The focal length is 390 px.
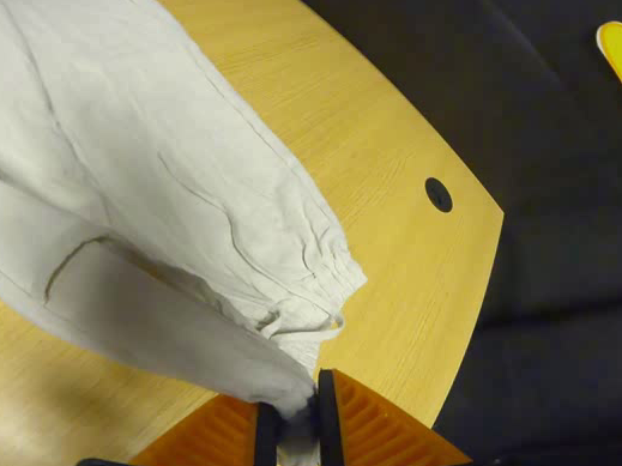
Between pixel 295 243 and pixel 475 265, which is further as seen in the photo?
pixel 475 265

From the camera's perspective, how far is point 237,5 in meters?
0.431

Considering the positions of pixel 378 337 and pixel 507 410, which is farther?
pixel 507 410

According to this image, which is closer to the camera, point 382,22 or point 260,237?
point 260,237

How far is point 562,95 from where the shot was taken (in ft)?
1.373

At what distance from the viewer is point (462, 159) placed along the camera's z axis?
59.3 cm

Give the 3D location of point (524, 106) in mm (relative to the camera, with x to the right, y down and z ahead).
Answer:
(314, -202, 470)

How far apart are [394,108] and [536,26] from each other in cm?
25.8

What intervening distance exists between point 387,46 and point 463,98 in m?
0.151

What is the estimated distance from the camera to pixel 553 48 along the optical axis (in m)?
0.388

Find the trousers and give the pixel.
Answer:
(64,161)

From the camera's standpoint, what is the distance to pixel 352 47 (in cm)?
55.6

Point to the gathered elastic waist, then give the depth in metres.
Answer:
[315,291], 0.293 metres

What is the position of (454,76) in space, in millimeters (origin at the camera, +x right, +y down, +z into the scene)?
(221, -264, 507)

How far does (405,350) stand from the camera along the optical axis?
0.330m

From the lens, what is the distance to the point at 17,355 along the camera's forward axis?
166 millimetres

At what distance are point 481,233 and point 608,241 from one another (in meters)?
0.264

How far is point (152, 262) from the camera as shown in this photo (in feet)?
0.760

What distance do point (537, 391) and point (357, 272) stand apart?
1.647 feet
